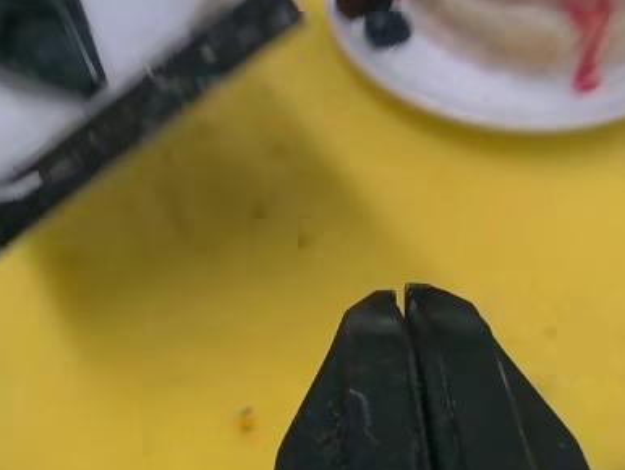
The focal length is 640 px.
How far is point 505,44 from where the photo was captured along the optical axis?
175 millimetres

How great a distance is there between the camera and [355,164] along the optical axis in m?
0.18

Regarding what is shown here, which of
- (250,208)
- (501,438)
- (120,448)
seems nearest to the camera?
(501,438)

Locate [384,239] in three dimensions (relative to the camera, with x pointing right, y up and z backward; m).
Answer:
(0.019, -0.001, -0.167)

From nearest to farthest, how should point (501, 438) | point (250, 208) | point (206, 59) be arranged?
1. point (501, 438)
2. point (206, 59)
3. point (250, 208)

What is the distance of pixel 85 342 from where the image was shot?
15.6cm

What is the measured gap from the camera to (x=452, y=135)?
186mm

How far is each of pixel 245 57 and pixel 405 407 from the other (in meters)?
0.07

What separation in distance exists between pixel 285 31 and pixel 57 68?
4.1 cm

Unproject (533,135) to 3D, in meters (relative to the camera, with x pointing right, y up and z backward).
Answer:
(0.066, 0.030, -0.184)

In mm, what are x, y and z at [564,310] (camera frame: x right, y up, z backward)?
(63, -19, -153)

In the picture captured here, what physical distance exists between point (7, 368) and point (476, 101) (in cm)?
14.1

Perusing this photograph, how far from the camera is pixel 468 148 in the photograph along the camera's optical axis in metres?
0.18

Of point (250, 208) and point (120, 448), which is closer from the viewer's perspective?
point (120, 448)

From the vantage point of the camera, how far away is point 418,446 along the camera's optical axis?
0.06 metres

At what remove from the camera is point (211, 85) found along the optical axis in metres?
0.12

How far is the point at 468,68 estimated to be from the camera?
0.18 meters

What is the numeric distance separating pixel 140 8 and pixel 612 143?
137mm

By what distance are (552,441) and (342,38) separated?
155 mm

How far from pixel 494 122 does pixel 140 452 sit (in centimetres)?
12.4

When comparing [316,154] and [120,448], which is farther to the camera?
[316,154]

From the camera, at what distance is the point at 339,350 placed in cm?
7.7

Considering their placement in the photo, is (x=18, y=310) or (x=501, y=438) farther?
(x=18, y=310)
